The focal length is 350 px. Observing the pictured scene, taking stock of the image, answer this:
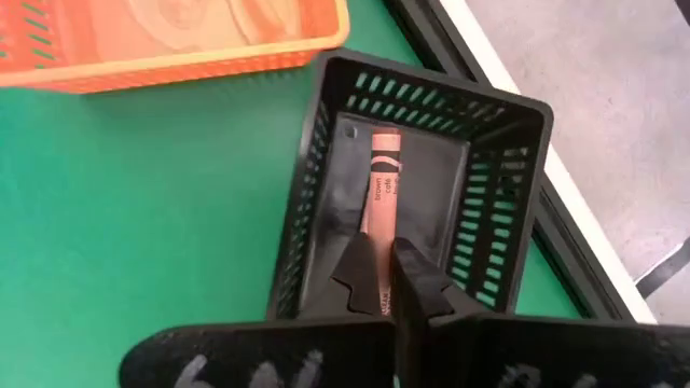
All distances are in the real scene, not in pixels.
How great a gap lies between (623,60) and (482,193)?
0.959 m

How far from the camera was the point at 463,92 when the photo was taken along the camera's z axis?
16.1 cm

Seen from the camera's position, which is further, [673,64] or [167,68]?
[673,64]

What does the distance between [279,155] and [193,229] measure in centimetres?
6.3

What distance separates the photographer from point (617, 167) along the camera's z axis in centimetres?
85.1

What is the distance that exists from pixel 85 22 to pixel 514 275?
24.9cm

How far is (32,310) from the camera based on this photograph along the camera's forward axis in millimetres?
185

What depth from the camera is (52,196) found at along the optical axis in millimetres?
186

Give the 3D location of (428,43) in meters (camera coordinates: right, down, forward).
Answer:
(0.046, -0.084, 0.195)

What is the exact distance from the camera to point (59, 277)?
0.187m

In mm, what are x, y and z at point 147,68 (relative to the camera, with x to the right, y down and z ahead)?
(-82, -52, 144)

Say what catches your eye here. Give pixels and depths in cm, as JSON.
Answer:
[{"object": "black tray", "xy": [431, 205], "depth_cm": 21.0}, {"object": "brown crayon", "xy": [380, 199], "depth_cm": 9.8}]

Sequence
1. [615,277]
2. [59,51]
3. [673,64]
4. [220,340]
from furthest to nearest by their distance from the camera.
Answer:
[673,64] > [615,277] > [59,51] > [220,340]

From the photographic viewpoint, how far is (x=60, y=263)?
0.187 meters

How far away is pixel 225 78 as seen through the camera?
0.196 meters

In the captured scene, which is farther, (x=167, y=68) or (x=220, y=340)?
(x=167, y=68)

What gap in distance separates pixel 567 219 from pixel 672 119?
992mm

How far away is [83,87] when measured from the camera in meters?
0.169
